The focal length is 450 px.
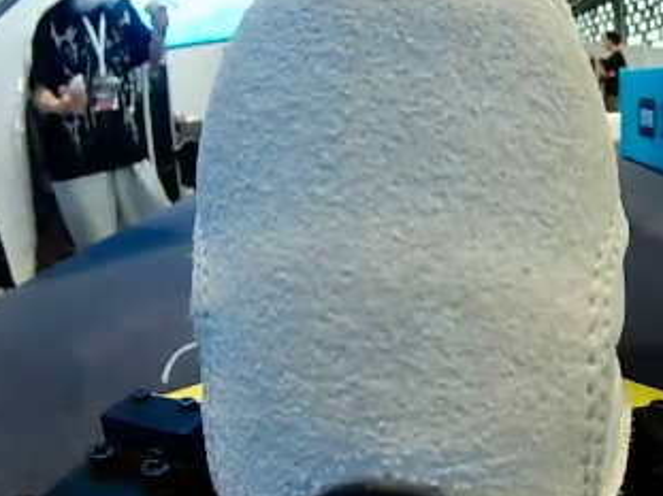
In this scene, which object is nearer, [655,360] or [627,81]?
[655,360]

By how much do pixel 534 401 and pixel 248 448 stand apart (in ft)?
0.124

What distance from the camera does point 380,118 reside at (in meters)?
0.052

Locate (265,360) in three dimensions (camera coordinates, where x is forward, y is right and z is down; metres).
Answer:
(0.056, -0.009, 0.014)

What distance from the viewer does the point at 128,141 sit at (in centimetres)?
144.8

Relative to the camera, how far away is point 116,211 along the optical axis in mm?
1450

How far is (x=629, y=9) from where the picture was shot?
4714mm

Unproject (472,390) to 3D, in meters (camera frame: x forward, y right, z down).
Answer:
(0.048, 0.016, 0.017)

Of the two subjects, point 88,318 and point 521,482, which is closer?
point 521,482

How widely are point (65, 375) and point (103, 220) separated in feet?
4.522

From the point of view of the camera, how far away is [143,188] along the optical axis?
1503mm

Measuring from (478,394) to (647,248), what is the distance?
0.286 metres

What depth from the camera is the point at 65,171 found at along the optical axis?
4.255 ft

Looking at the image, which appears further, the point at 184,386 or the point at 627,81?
the point at 627,81

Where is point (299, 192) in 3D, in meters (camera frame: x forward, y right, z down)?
(0.055, -0.004, -0.007)

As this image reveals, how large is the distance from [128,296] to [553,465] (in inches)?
11.33

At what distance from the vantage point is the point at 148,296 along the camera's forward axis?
282 millimetres

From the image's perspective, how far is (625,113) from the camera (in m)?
0.544

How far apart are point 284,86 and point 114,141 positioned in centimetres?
156.4

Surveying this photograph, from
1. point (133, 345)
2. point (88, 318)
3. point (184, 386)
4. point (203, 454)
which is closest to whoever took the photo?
point (203, 454)

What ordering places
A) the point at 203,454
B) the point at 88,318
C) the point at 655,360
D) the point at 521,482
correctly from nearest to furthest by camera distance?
the point at 521,482
the point at 203,454
the point at 655,360
the point at 88,318

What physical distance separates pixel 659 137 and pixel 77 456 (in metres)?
0.631

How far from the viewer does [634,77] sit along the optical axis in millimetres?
495
